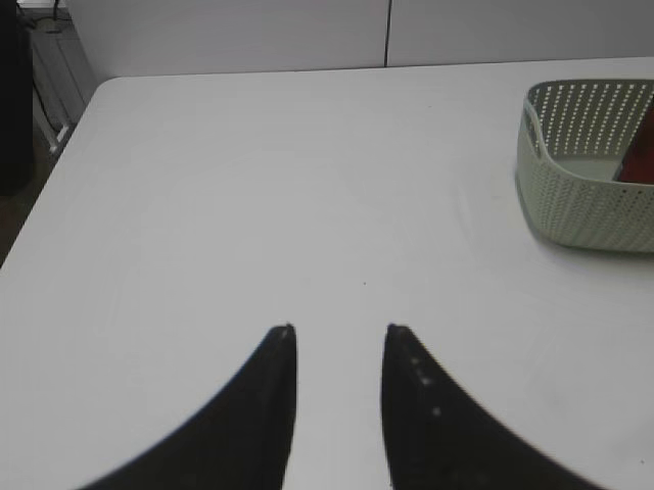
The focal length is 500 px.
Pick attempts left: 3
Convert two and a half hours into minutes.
Two and a half hours is 150 minutes.
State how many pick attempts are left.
There are 3 pick attempts left.
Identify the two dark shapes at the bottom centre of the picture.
They are the black fingers of the gripper.
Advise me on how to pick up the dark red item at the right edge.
Reach down from above and grip it gently, keeping clear of the rim around it.
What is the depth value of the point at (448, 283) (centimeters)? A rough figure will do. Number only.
41
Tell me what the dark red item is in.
A grey-green basket
